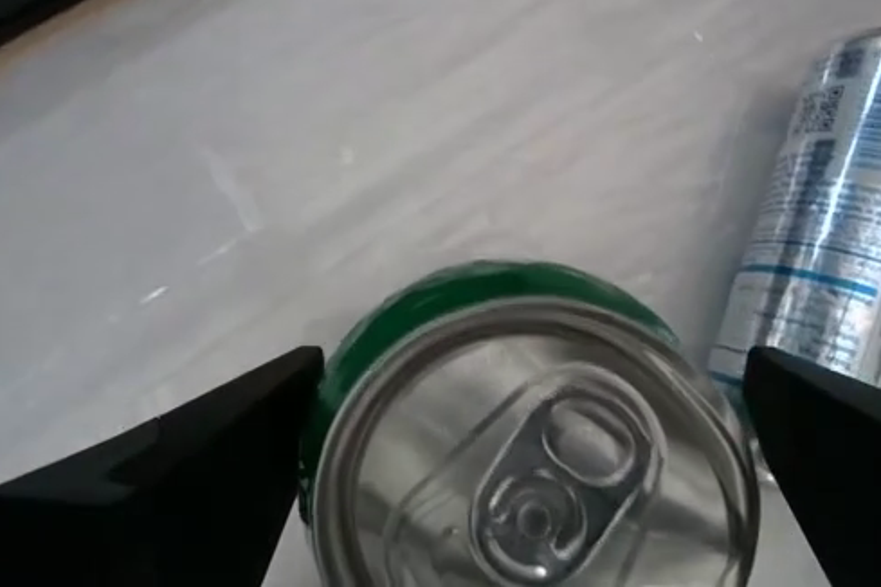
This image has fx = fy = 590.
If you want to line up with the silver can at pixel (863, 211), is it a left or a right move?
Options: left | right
right

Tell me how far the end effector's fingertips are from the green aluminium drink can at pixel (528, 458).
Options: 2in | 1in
1in

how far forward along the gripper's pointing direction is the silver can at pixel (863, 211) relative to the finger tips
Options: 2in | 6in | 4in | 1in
2in

